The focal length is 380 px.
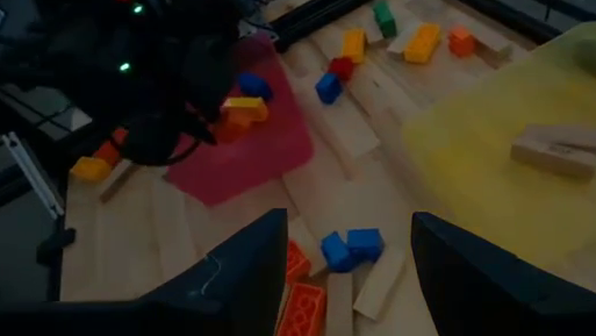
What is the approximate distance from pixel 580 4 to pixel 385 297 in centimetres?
197.7

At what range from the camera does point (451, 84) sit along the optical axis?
49.8 centimetres

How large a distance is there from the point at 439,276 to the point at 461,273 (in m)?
0.011

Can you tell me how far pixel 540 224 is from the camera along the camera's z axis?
353 mm

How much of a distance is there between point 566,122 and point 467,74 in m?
0.139

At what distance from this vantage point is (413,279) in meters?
0.368

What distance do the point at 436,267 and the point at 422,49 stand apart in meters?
0.503

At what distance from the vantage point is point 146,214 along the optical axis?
21.74 inches

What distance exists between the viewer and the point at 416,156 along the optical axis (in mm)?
443

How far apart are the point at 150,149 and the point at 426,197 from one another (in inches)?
11.87

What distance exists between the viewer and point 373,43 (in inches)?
23.74

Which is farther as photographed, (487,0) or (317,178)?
(487,0)

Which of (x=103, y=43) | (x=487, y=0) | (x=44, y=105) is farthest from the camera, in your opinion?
(x=44, y=105)

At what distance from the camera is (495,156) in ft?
1.355

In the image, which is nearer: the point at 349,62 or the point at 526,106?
the point at 526,106

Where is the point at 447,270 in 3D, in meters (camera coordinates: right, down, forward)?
(0.033, 0.022, 0.082)

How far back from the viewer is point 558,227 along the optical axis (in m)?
0.347

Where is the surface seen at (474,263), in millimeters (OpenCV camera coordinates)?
(34, 18, 71)

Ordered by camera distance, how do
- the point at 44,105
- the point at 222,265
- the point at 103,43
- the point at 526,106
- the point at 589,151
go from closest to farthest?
1. the point at 222,265
2. the point at 103,43
3. the point at 589,151
4. the point at 526,106
5. the point at 44,105

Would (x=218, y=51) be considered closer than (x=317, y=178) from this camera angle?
Yes

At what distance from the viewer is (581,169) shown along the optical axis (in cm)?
35.0

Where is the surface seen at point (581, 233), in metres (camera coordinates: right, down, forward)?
(0.263, 0.061, 0.336)

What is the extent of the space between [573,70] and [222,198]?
0.466m
